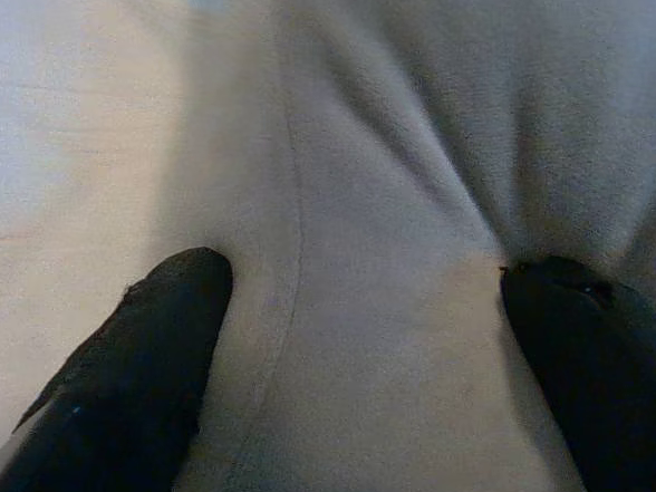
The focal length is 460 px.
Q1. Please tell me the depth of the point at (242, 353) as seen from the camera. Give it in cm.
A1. roughly 8.9 cm

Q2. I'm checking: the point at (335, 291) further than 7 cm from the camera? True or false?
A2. true

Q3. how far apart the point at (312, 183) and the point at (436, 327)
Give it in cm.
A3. roughly 4.0 cm

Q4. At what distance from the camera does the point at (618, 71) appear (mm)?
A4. roughly 80 mm

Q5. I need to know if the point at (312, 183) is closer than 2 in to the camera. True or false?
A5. false

